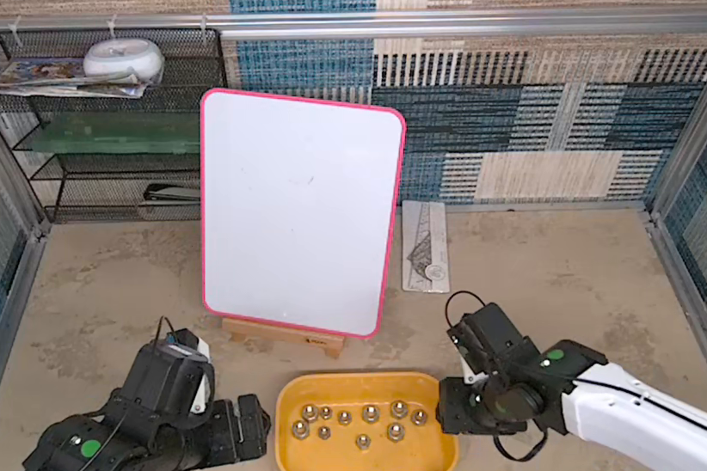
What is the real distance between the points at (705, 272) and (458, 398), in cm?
63.3
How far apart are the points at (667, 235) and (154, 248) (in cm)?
96.5
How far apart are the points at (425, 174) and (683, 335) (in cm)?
51.1
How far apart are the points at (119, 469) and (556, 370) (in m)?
0.397
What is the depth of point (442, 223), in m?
1.202
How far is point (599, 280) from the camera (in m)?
1.127
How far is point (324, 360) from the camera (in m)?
1.030
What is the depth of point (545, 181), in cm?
123.3
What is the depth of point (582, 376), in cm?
59.7
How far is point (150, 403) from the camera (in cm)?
56.0
